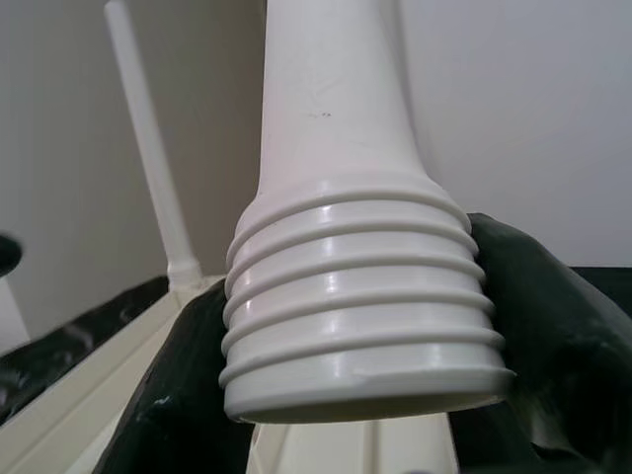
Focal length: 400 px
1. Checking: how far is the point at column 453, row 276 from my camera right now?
6.5 cm
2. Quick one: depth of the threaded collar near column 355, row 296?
5.7 cm
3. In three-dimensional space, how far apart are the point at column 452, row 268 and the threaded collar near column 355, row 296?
1.8 cm
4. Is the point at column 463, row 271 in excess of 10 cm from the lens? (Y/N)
N
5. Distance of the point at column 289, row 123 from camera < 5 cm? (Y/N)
N
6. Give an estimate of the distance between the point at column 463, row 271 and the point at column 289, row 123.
4.4 cm
